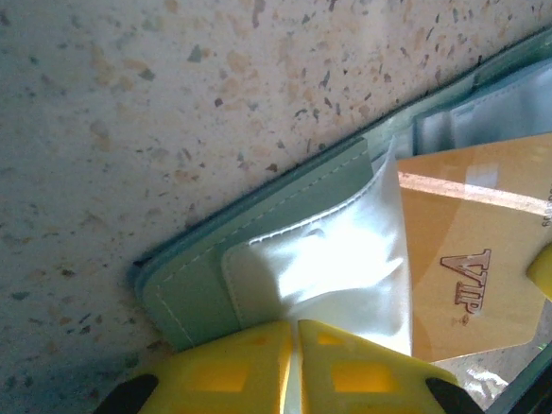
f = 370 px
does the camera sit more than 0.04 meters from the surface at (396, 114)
Yes
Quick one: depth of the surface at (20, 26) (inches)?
The surface at (20, 26) sits about 1.8 inches away.
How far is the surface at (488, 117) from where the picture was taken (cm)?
Roughly 10.0 centimeters.
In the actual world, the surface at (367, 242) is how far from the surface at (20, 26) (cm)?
It comes to 7.9 centimeters.
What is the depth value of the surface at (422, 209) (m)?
0.099 meters, roughly.
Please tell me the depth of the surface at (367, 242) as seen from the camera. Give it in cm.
Somewhere near 9.3 centimeters.
